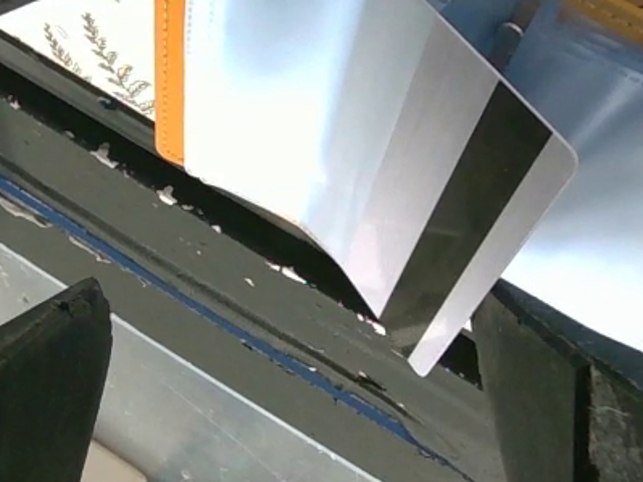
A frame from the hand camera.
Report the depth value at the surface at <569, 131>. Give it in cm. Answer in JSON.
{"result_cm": 13.6}
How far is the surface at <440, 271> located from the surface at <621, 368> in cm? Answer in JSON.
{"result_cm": 5.6}
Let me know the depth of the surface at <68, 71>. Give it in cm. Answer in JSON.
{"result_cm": 21.7}
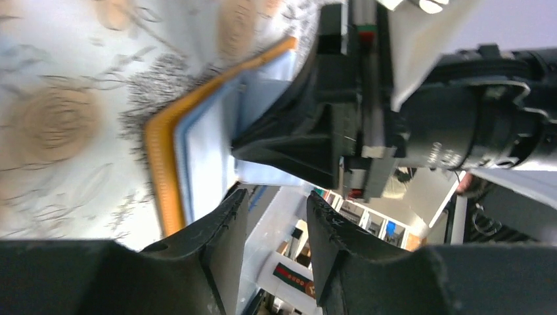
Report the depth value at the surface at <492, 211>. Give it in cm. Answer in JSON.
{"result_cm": 85.0}
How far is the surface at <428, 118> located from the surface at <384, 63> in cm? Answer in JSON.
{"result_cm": 3.7}
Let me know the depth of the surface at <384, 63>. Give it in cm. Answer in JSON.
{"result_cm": 10.3}
